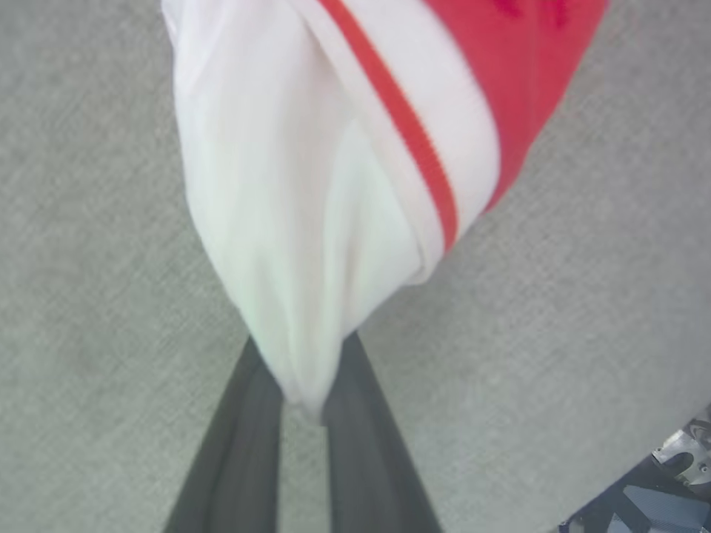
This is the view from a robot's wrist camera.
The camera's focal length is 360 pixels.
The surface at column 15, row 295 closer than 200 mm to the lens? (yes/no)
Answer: Yes
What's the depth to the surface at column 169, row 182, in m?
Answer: 0.116 m
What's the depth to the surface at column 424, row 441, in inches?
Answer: 5.7 in
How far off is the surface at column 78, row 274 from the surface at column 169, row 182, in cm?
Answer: 4.9 cm
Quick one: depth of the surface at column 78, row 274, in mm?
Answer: 120 mm
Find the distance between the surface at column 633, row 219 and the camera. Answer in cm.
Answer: 13.4 cm
